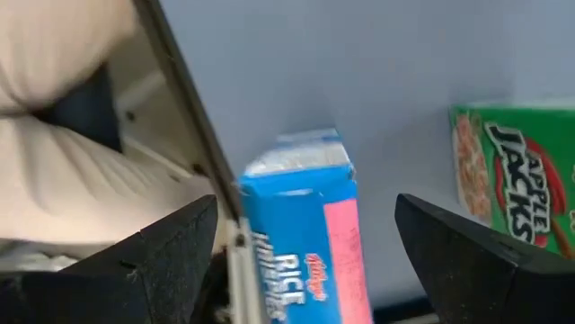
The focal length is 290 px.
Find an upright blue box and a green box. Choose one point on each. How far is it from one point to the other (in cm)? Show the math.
Upright blue box: at (301, 229), depth ≈ 10.9 cm
Green box: at (517, 194), depth ≈ 13.9 cm
Offset across the image ≈ 10.6 cm
Depth offset = 13.9 − 10.9 = 3.0 cm
Distance = √(offset across the image² + depth offset²) = √(10.6² + 3.0²) = 11.0 cm
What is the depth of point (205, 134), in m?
0.248
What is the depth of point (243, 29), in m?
0.219
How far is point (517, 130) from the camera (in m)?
0.135
